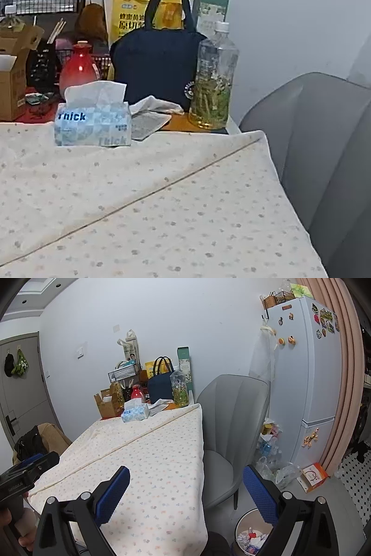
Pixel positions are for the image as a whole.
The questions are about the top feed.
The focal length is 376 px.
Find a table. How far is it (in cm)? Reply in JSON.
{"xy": [138, 277], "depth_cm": 39.4}
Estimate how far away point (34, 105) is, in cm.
80.3
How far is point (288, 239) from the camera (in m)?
0.495
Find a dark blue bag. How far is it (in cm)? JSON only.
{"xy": [158, 58], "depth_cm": 80.2}
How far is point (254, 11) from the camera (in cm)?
109.9
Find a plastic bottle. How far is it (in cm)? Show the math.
Position in the image: (213, 82)
Opposite edges: (195, 78), (232, 84)
Size in the image = √((232 - 195)² + (84 - 78)²) = 37 px
Real size ≈ 8.0 cm
Depth = focal length × real size / size in the image = 376 × 8.0 / 37 = 81.3 cm
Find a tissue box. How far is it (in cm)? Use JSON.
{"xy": [94, 122], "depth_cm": 62.0}
